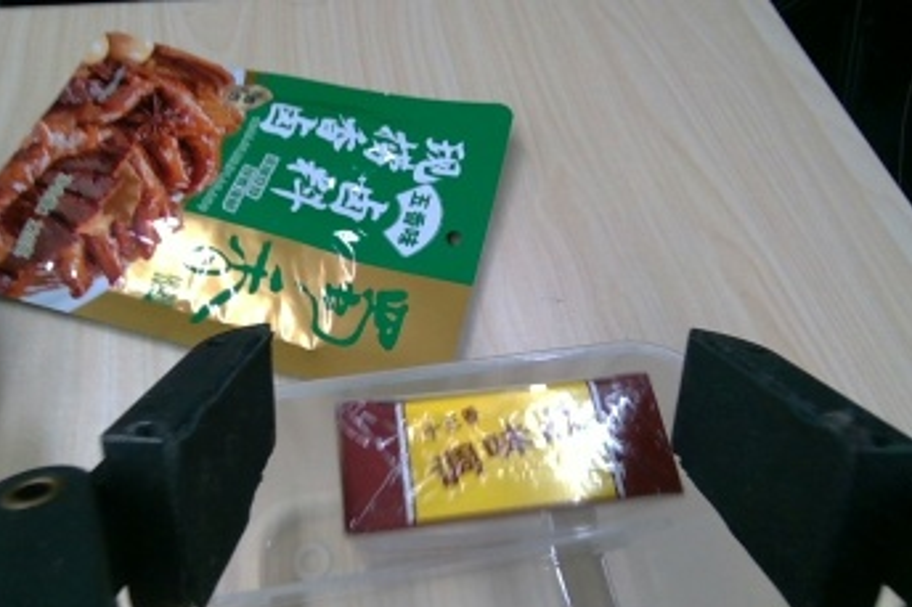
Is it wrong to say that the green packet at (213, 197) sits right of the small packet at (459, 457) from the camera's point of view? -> Yes.
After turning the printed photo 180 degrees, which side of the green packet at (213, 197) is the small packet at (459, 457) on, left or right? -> Left.
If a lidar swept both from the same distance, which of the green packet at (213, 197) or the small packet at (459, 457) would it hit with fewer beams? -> The small packet.
